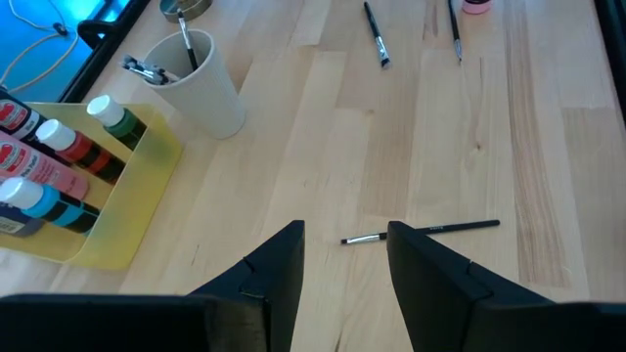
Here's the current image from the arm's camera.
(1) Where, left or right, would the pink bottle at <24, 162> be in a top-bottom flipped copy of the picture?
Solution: left
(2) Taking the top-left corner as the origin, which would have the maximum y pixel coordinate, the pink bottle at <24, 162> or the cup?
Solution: the pink bottle
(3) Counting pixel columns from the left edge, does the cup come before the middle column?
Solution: yes
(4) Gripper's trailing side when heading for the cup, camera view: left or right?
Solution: right
